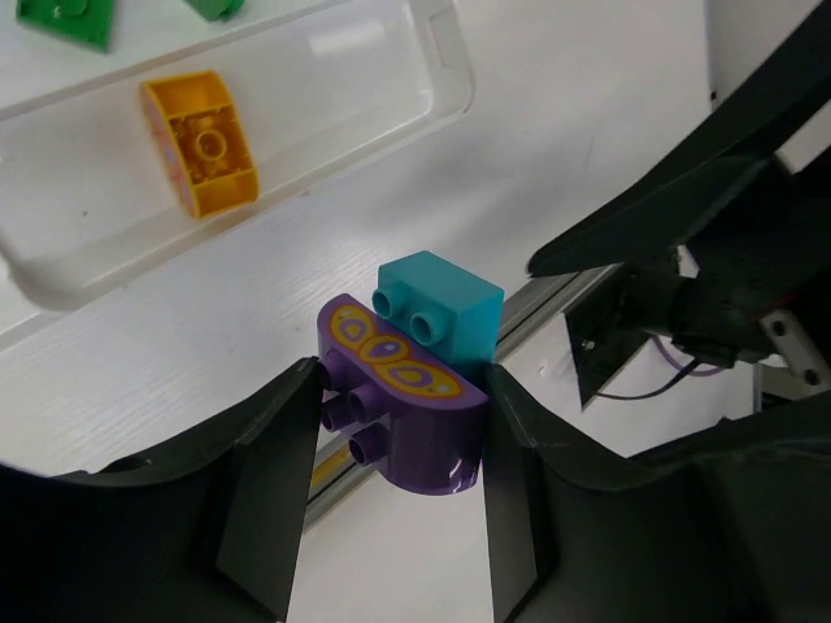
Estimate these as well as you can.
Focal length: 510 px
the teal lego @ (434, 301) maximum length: 1.5 inches.
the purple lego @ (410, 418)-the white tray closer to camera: The purple lego.
